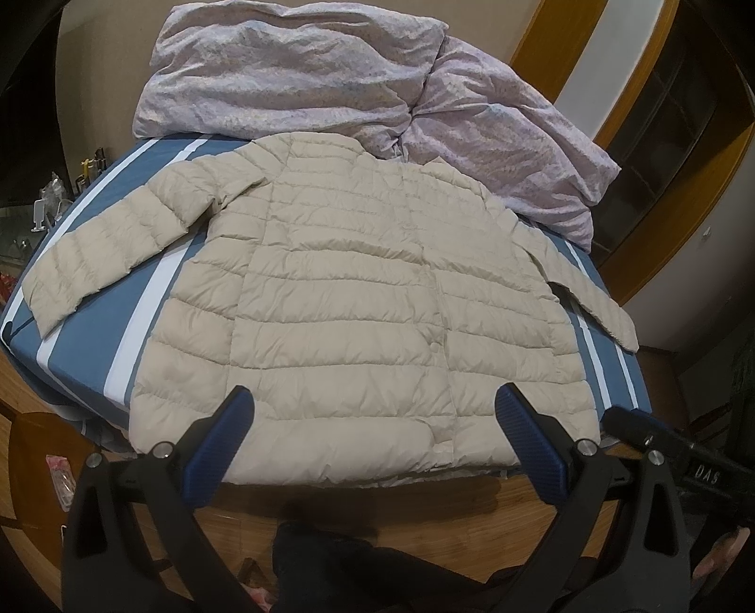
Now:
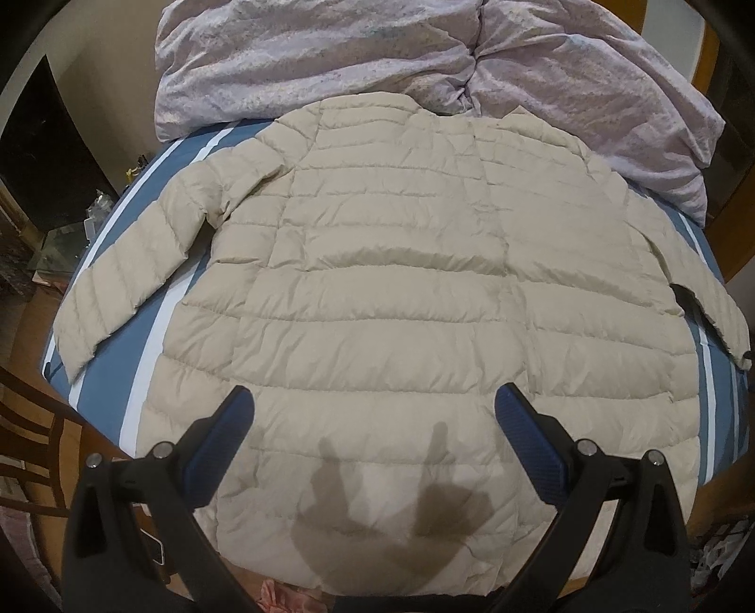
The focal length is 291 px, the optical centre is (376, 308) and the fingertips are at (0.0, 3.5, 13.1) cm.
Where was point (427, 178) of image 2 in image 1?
[370, 202]
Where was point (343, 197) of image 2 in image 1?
[313, 208]
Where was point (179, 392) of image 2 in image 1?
[190, 326]
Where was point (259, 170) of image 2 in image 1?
[249, 178]
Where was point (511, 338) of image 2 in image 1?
[428, 295]
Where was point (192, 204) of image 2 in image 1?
[200, 191]
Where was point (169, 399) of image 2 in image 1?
[180, 332]
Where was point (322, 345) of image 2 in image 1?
[309, 294]
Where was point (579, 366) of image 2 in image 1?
[474, 317]
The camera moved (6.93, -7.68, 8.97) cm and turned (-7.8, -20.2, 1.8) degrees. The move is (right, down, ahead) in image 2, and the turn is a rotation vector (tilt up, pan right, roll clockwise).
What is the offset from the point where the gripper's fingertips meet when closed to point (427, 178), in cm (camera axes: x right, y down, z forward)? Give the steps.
Match in image 1: (370, 202)
Lens distortion: too large to triangulate
Depth ≈ 27.0 cm
Right of the camera ≈ 5.2 cm
Down from the camera ≈ -13.2 cm
Offset = (right, down, depth) − fingertips = (5.2, -13.2, 27.0) − (0.0, 3.5, 13.1) = (5.2, -16.7, 13.9) cm
If I closed now, would that point be between the fingertips? no
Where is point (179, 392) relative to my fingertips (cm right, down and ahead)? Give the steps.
Match in image 1: (190, 326)
Lens distortion: too large to triangulate
Depth ≈ 17.5 cm
Right of the camera ≈ -14.8 cm
Down from the camera ≈ 6.3 cm
Offset = (right, down, depth) − fingertips = (-14.8, 6.3, 17.5) − (0.0, 3.5, 13.1) = (-14.8, 2.8, 4.4) cm
If I closed now, would that point be between the fingertips? no
